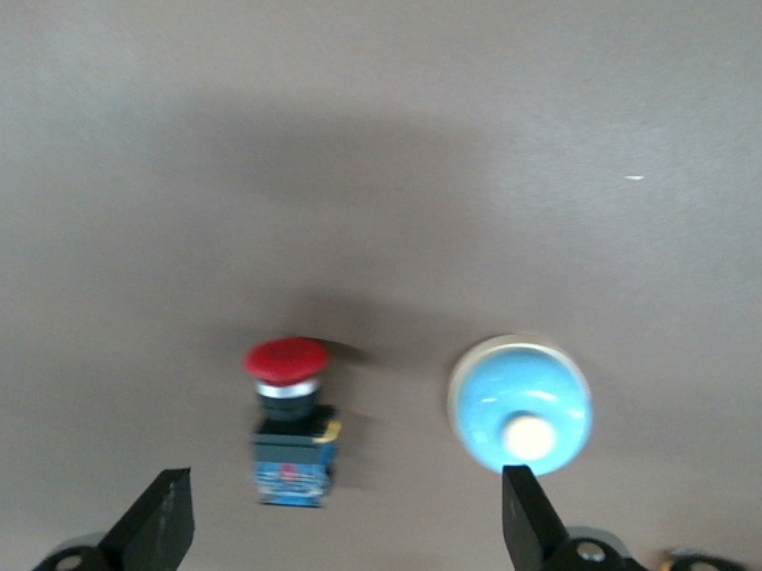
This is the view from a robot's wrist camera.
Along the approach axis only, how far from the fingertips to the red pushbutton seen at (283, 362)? Approx. 84 mm
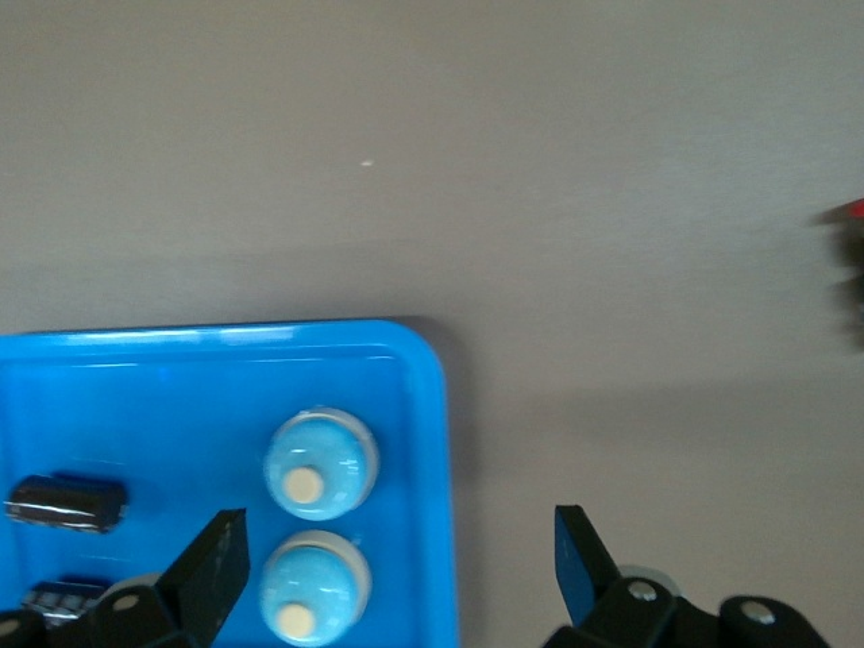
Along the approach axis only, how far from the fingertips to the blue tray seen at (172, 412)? Approx. 169 mm
